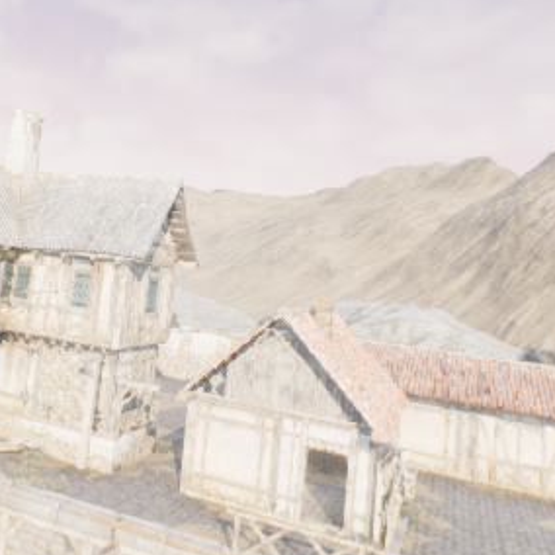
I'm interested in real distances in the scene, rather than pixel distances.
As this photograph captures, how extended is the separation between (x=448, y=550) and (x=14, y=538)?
12037 millimetres

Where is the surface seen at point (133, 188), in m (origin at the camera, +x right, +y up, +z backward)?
(-5.36, 3.28, -22.13)

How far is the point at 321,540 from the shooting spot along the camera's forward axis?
18.4m

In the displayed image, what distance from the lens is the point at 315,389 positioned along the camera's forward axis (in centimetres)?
1903

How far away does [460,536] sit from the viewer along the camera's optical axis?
20643 millimetres

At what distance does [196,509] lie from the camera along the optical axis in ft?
62.2

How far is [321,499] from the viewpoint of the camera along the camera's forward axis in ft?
71.4

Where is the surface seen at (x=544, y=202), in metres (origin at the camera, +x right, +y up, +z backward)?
(30.98, 9.66, -81.52)

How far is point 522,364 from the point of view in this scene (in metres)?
29.4

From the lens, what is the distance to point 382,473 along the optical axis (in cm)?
1855

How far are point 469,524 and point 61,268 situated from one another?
50.5ft

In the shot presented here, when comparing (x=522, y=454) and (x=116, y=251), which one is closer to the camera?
(x=116, y=251)

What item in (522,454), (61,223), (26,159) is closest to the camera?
(61,223)

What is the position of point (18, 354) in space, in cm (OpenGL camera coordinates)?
(-950, -279, -2191)

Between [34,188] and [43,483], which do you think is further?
[34,188]

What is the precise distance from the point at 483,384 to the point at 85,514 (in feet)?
55.9

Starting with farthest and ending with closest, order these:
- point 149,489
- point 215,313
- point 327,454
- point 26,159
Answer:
point 215,313 → point 327,454 → point 26,159 → point 149,489

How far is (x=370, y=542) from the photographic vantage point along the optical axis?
18523 millimetres

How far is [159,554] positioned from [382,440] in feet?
21.0

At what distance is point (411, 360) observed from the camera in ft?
96.2

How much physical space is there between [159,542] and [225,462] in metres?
3.86

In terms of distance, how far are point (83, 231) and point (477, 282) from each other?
2371 inches

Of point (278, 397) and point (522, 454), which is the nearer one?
point (278, 397)
